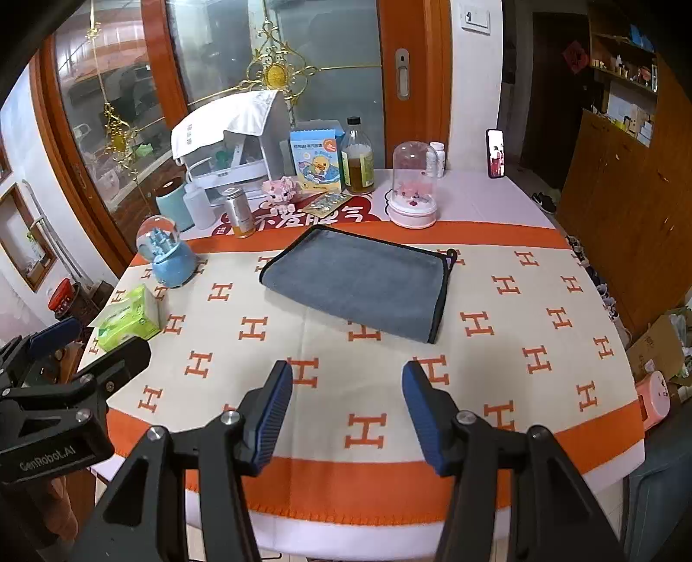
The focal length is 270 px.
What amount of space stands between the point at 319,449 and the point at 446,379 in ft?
0.607

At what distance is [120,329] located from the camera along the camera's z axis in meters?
0.343

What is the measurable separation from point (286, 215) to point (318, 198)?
0.090 meters

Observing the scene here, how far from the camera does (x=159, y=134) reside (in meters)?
0.702

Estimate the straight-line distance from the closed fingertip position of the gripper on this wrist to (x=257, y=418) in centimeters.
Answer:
6.2

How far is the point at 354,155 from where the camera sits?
550 mm

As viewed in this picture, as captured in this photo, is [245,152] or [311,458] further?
[245,152]

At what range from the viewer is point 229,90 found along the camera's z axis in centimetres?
54.5

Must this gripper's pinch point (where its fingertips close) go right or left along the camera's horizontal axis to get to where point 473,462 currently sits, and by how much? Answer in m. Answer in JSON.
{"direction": "right", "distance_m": 0.031}

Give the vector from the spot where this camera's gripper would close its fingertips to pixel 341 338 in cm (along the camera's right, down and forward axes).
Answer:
(-0.9, 2.3, 24.6)

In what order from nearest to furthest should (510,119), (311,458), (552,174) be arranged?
(311,458) < (552,174) < (510,119)

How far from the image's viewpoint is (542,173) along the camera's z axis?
2.186 meters

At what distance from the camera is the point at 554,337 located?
332 mm

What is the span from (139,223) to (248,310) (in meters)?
1.153

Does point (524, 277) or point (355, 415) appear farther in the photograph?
point (524, 277)

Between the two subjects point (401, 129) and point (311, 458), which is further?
point (401, 129)

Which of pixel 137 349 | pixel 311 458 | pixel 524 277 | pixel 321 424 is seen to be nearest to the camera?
pixel 137 349

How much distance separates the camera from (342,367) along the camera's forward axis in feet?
1.136

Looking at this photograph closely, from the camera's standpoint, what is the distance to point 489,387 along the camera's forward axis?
11.95 inches

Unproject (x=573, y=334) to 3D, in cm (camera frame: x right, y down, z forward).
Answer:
(38.8, 6.5, 32.7)

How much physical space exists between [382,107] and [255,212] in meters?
0.474

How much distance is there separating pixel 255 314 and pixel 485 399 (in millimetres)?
369

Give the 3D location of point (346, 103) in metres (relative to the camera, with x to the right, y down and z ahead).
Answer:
(-0.001, -0.560, 0.614)

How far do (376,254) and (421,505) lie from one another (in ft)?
1.311

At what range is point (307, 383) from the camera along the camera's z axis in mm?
335

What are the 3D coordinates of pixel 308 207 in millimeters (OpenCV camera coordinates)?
(-93, -215, 603)

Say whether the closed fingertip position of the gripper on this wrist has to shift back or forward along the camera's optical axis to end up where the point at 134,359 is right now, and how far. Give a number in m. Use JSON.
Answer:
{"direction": "back", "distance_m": 0.028}
